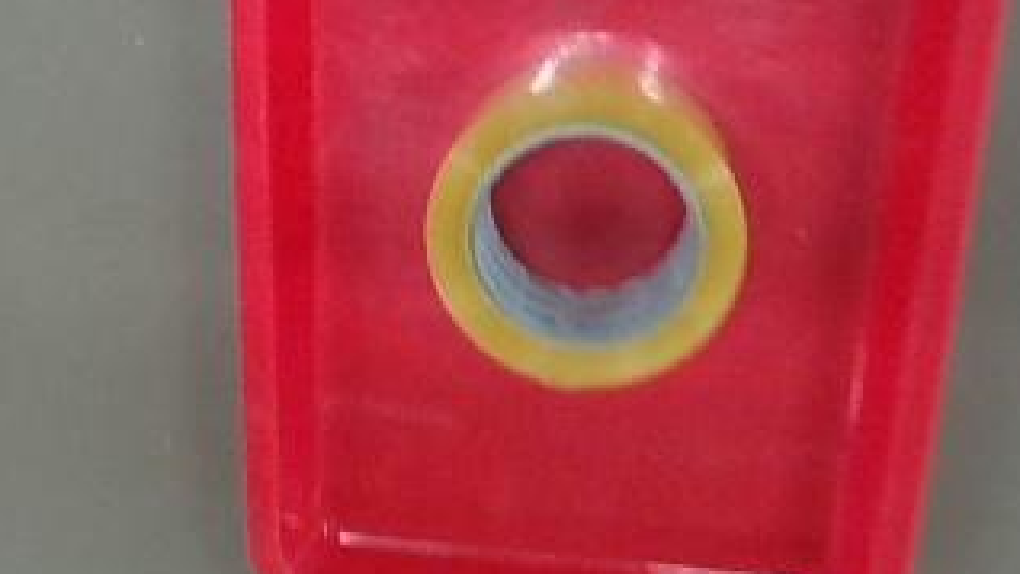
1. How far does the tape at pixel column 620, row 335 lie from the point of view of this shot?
about 17.6 inches
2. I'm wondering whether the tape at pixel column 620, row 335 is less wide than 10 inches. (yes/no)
yes
